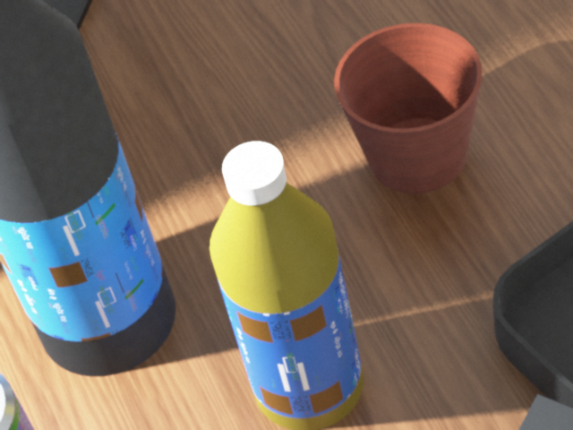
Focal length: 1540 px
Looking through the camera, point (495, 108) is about 1028 millimeters away.
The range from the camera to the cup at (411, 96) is 1015 millimeters.
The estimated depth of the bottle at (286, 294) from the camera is 790 millimeters.
